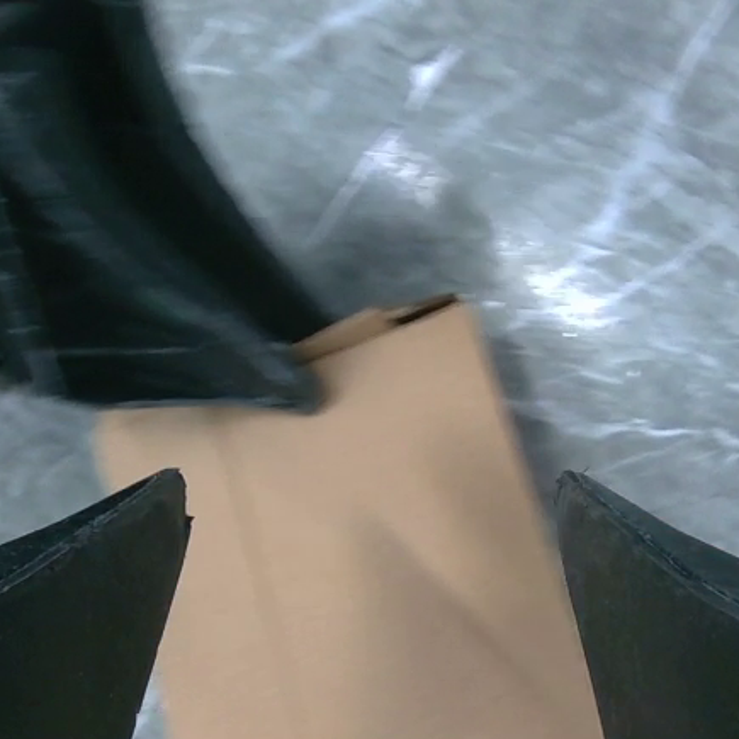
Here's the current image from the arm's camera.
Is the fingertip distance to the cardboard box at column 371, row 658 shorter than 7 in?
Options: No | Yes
Yes
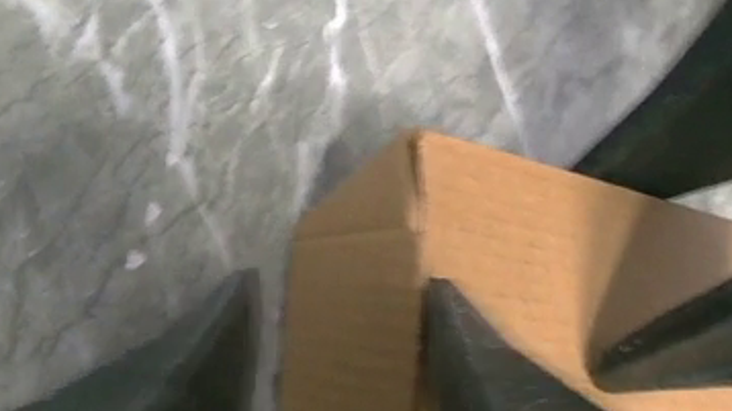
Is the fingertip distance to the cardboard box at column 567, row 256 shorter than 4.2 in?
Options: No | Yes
Yes
